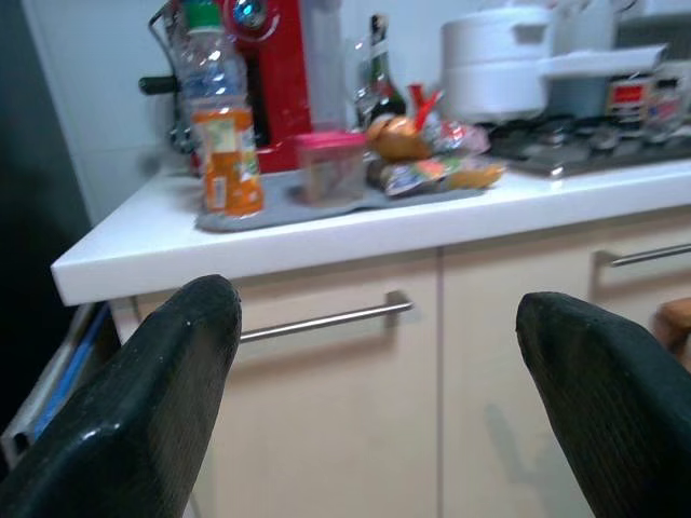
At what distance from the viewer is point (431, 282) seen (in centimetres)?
46.2

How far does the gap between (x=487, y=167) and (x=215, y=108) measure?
0.925 feet

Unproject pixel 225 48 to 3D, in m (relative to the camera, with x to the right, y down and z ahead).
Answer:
(-0.126, -0.216, 0.452)

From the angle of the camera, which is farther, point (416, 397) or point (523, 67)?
point (523, 67)

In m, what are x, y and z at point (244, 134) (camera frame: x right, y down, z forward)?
(-0.097, -0.116, 0.415)

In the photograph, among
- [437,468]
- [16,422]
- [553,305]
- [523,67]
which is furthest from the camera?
[523,67]

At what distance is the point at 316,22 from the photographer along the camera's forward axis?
66.9 cm

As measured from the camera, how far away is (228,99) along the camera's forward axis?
0.43 meters

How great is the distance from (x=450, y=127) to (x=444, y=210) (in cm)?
12.7

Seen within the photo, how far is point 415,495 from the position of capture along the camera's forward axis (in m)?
0.58

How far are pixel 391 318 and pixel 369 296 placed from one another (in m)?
0.04

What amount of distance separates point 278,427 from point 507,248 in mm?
316

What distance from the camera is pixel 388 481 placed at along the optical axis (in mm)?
555

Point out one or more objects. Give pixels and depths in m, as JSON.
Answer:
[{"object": "counter", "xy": [324, 233], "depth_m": 0.409}]

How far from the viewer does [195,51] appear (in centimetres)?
44.8

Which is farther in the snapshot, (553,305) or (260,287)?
(260,287)

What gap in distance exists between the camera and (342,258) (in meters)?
0.42

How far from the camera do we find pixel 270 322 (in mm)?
433
